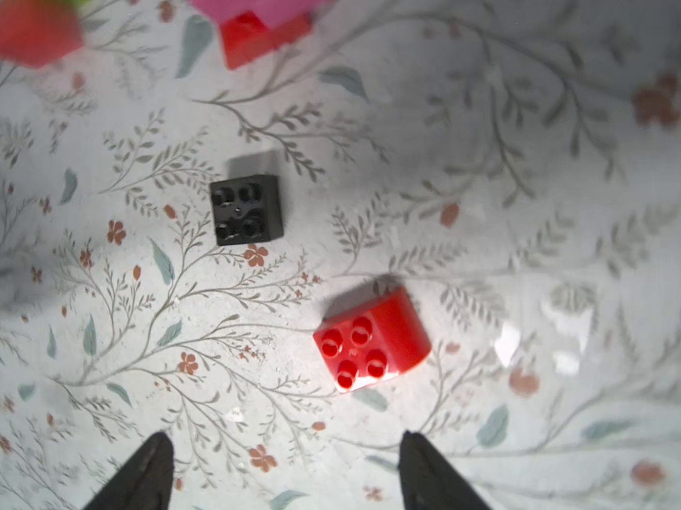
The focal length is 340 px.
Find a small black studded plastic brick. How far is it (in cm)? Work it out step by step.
Location: (246, 205)
Endpoints: (212, 214), (279, 206)
Size in the image = sqrt((279 - 212)^2 + (214 - 206)^2) = 67 px
Actual size ≈ 3.6 cm
Distance from the camera = focal length * actual size / size in the image = 340 * 3.6 / 67 = 18.3 cm
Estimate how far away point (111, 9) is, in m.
0.21
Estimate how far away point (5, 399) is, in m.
0.31
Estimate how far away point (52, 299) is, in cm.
26.5
